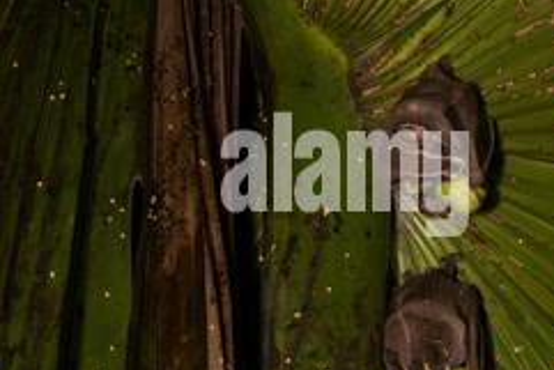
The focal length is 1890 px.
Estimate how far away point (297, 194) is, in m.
0.864
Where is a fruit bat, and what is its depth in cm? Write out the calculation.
Pixel: (447, 118)
Edges: (421, 74), (481, 203)
Apparent size = √((481 - 421)² + (203 - 74)²) = 142 px
Physical size ≈ 6.2 cm
Distance = focal length × physical size / apparent size = 1890 × 6.2 / 142 = 82.5 cm
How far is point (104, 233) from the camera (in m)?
0.811
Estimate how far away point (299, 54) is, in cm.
89.7
